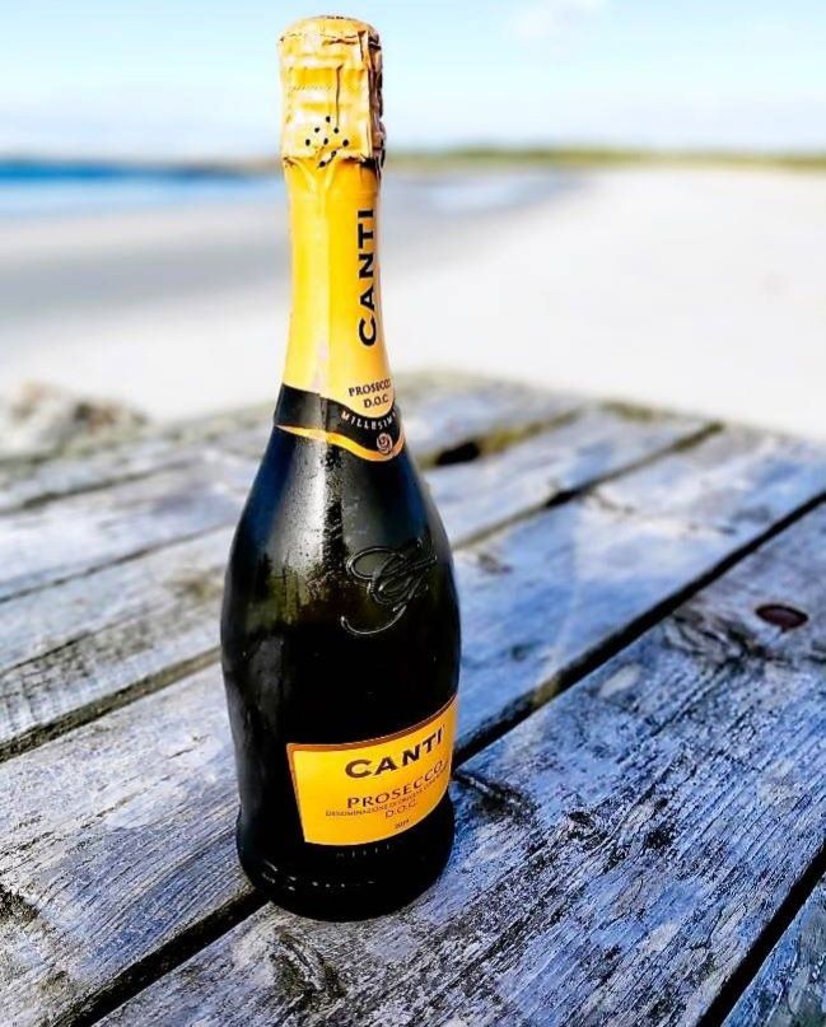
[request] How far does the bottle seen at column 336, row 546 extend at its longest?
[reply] approx. 317 mm
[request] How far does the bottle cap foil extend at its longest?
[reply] approx. 44 mm
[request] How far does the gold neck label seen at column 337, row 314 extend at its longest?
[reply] approx. 96 mm
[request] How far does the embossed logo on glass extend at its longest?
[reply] approx. 42 mm
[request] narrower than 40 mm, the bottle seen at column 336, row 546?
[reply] no
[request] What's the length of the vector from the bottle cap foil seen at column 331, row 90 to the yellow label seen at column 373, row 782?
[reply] approx. 228 mm
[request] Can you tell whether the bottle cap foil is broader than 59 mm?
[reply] no
